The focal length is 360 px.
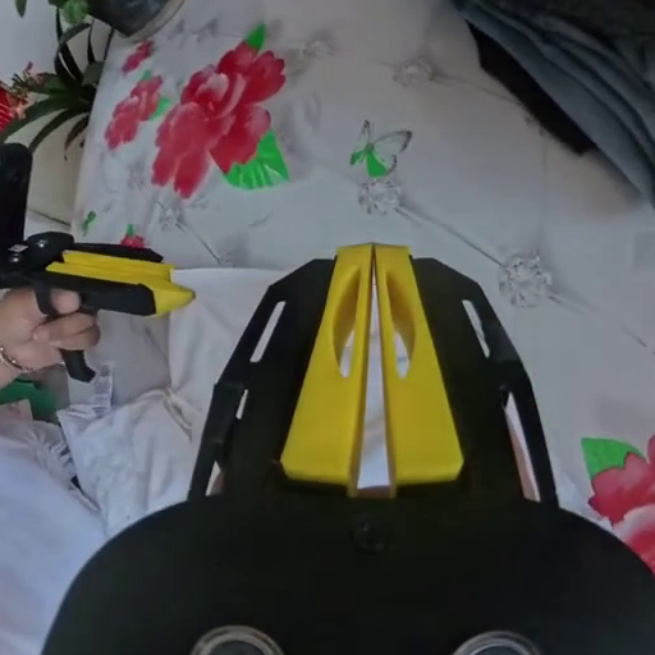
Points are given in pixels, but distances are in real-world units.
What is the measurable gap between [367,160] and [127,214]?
13.16 inches

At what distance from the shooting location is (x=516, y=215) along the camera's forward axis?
215 millimetres

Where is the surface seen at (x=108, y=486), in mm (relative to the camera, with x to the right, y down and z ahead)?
(-266, 203, 381)

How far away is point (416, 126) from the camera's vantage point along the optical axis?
9.87 inches

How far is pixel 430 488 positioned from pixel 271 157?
0.323 m

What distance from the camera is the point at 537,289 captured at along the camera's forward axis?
207 millimetres

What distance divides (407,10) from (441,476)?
0.398 m

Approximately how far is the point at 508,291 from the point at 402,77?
208 mm

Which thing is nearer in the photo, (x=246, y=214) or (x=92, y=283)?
(x=92, y=283)

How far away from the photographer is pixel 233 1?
393mm

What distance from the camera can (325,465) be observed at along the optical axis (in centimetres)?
6.5

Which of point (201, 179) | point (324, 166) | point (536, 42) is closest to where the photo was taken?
point (536, 42)

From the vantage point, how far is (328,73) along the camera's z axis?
295 millimetres

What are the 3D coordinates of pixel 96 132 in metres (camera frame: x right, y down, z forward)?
(-0.432, -0.329, 0.513)

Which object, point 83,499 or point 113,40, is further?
point 113,40

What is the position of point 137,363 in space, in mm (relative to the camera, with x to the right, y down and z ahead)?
(-209, 46, 372)

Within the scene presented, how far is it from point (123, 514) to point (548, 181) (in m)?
0.535

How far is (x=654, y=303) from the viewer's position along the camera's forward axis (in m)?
0.170

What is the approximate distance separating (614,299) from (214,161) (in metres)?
0.387

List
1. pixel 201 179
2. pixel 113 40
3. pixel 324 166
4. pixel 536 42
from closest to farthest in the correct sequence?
1. pixel 536 42
2. pixel 324 166
3. pixel 201 179
4. pixel 113 40

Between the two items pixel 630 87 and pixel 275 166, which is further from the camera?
pixel 275 166

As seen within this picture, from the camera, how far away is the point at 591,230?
0.626 feet

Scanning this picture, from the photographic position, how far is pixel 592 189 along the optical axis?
190 millimetres
